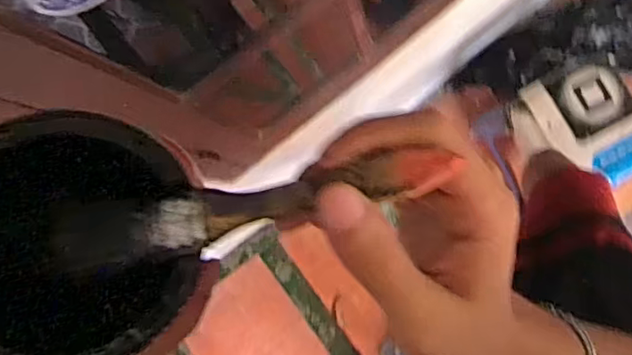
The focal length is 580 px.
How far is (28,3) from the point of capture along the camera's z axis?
0.43m

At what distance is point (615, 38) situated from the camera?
6.068ft

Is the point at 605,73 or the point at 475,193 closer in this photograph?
the point at 475,193

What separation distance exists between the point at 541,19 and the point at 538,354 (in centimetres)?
187.1

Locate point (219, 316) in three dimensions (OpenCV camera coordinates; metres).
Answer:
(-0.295, 0.439, 2.017)

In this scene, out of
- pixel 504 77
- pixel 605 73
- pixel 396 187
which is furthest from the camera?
pixel 504 77

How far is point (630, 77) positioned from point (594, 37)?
18.7 cm

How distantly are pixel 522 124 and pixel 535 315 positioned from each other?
1221mm

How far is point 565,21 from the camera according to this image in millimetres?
1874

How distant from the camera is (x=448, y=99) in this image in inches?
77.15

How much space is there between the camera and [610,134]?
135.1 centimetres

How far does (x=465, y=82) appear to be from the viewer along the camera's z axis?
193.1cm

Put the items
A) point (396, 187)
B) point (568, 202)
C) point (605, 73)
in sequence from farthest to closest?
point (605, 73) > point (568, 202) > point (396, 187)

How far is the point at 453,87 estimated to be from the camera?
76.60 inches

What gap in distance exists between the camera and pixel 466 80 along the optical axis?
1.93 metres

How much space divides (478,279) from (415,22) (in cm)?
102.5

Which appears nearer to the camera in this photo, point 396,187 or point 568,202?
point 396,187

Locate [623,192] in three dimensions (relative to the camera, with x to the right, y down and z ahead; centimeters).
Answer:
(102.9, 5.2, 182.9)

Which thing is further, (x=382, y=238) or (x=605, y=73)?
(x=605, y=73)

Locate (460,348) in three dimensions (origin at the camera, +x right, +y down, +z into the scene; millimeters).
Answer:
(56, 64, 224)

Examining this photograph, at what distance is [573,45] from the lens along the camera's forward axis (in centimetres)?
186.8

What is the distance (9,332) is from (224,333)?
1.84 meters

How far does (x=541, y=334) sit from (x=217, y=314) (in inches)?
72.03
